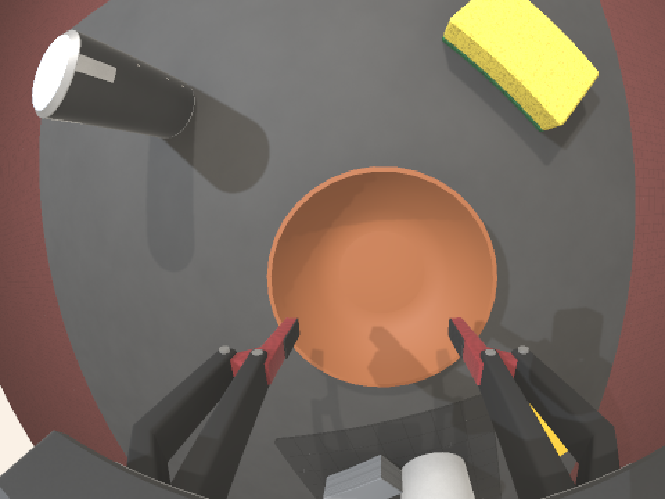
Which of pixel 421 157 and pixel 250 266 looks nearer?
pixel 421 157

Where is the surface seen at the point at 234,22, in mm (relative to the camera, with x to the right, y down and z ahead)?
(-92, -196, 205)

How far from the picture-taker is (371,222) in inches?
8.49

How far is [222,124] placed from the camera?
223 millimetres

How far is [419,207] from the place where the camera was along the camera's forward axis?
0.647 feet

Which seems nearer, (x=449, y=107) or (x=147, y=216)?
(x=449, y=107)

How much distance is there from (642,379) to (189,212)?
5.801ft

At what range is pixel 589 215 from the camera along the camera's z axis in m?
0.19

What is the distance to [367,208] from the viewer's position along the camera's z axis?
0.21m

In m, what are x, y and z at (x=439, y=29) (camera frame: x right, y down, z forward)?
(0.079, -0.174, 0.183)

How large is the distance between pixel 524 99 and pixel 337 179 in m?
0.15

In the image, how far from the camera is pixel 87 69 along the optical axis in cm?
10.7

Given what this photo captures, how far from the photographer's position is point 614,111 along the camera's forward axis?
0.546ft

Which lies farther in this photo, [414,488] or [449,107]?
[414,488]

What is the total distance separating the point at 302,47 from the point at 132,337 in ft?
1.10

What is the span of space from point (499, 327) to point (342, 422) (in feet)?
0.56

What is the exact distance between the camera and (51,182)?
267 mm
